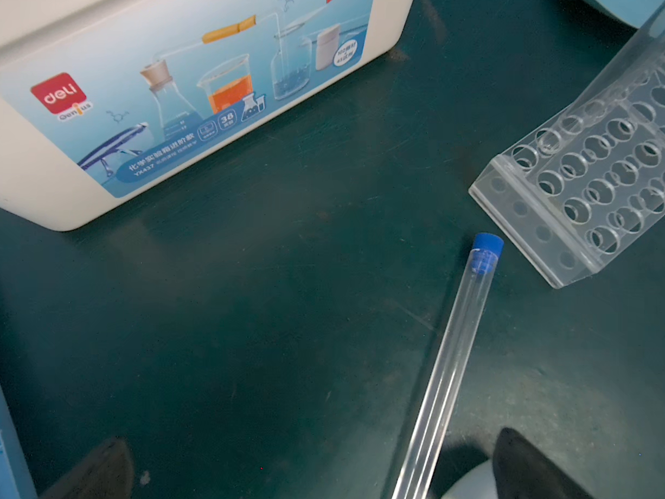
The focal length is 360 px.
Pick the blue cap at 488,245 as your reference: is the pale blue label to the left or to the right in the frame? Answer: Left
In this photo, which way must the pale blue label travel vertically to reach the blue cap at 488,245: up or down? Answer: Down
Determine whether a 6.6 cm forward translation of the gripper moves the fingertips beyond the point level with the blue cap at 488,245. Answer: No
